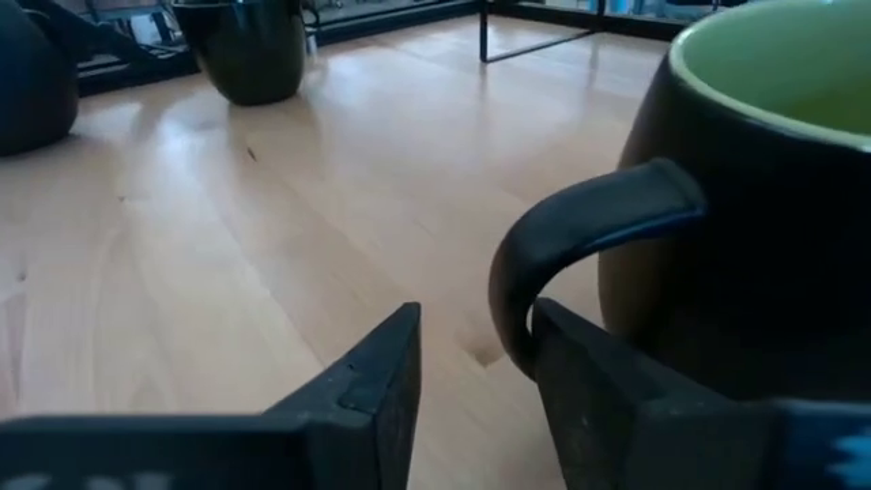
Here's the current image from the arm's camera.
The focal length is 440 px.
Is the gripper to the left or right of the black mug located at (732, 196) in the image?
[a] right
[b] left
b
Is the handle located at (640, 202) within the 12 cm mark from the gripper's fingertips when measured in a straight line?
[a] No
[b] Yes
b
